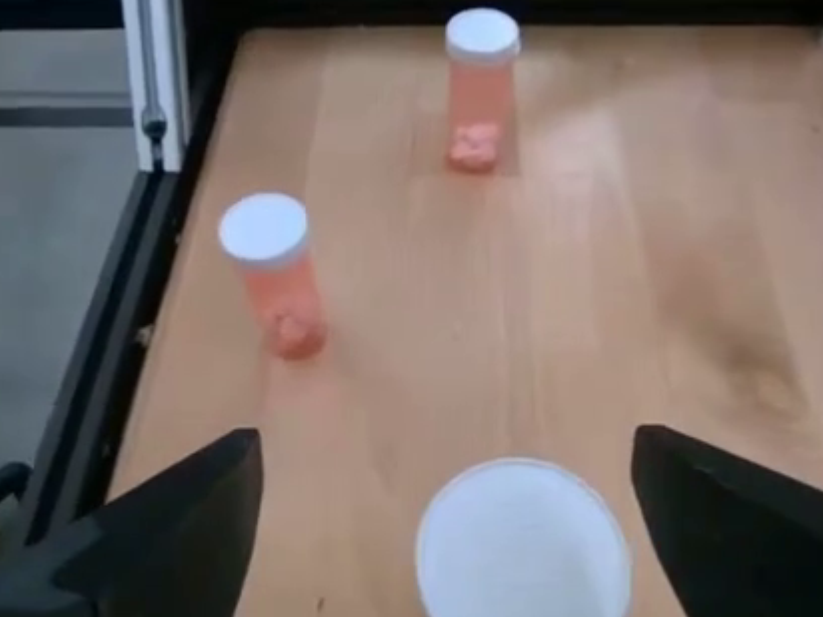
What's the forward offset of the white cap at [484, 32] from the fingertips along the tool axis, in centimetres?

17.4 centimetres

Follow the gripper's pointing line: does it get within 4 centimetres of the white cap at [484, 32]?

No

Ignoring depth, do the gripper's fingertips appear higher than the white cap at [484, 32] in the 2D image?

No

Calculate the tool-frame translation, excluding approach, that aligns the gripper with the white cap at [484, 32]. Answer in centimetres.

Right by 1.9 centimetres; up by 8.2 centimetres

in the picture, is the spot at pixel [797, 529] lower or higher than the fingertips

Lower

